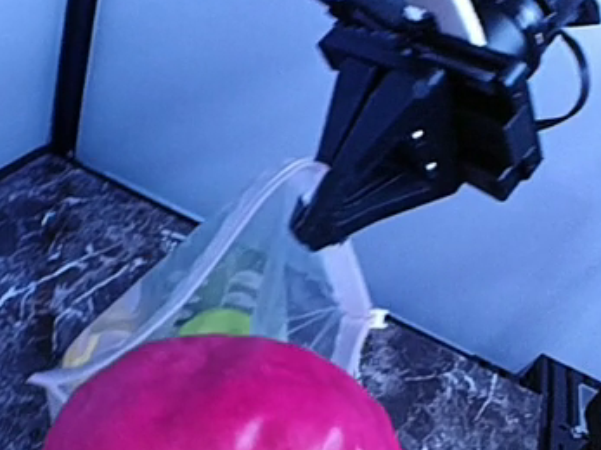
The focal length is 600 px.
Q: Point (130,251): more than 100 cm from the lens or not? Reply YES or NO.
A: NO
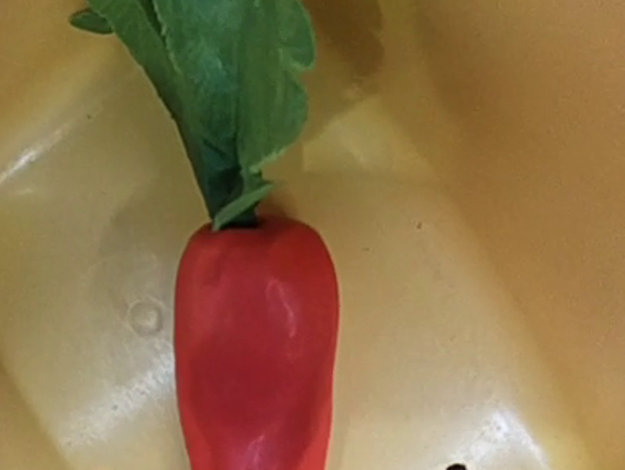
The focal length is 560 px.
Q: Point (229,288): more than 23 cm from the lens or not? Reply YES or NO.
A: NO
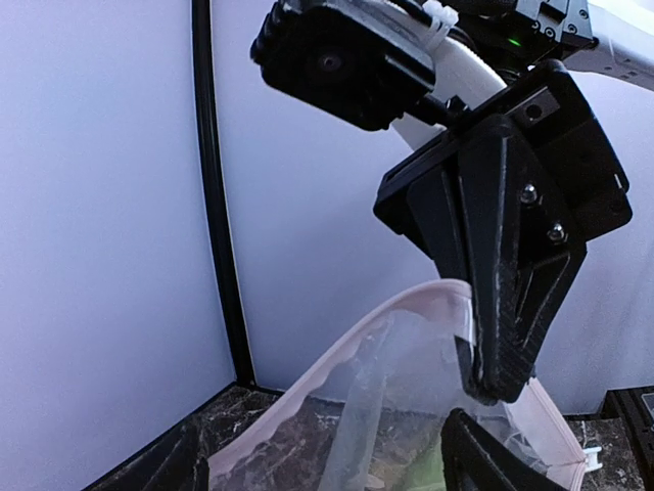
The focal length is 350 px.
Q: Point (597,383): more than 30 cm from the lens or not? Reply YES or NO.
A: YES
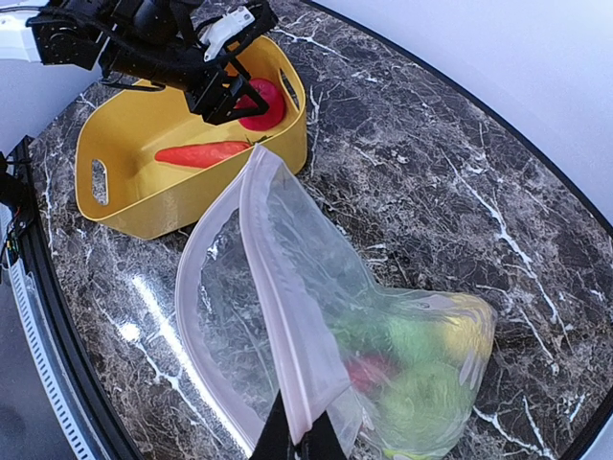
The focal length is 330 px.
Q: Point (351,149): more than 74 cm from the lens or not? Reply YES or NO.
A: NO
